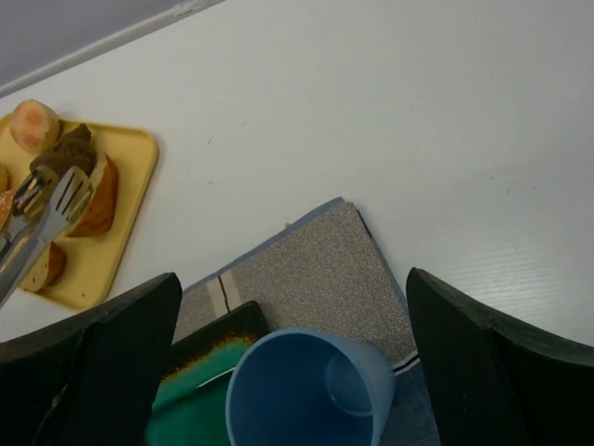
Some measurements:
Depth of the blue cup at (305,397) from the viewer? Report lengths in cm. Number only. 28.6
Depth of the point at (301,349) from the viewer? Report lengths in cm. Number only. 26.7
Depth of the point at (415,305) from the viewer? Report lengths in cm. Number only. 13.6
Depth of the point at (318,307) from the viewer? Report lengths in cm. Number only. 34.0
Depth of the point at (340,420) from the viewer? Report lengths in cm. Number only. 30.2
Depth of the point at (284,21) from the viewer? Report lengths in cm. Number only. 45.4
